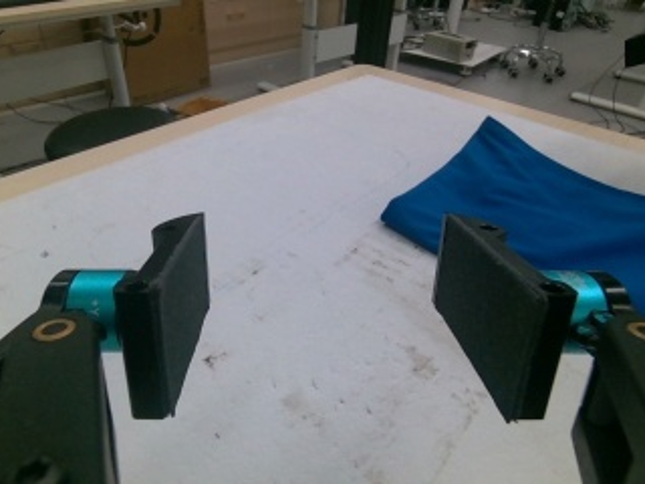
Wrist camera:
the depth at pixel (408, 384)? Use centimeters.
23.7
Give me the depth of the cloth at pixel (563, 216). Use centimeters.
37.1
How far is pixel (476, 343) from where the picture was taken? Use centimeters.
9.5
